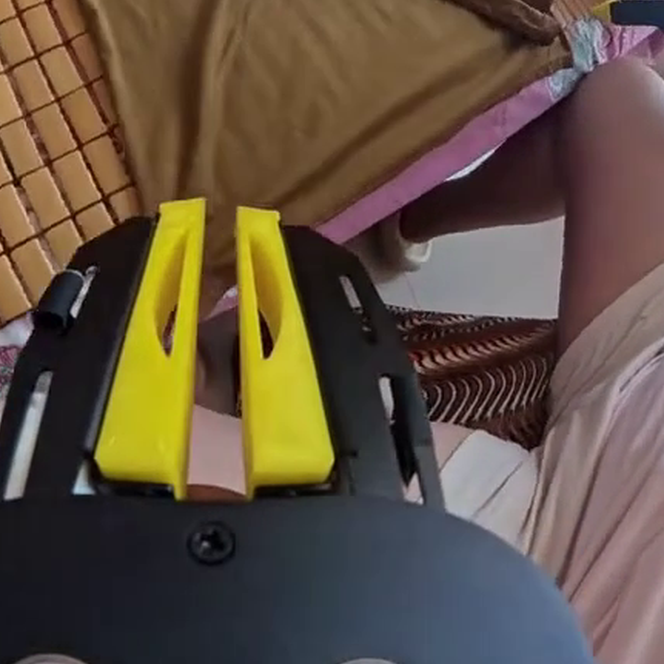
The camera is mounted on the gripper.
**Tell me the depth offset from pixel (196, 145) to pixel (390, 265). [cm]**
around 80.2 centimeters

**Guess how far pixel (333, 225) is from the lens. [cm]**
around 35.0 centimeters

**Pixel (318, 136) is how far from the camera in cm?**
around 31.6 centimeters

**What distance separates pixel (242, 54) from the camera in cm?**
around 28.7 centimeters

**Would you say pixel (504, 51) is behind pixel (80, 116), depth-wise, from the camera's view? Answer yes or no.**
yes

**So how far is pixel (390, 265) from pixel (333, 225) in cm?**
around 74.9 centimeters

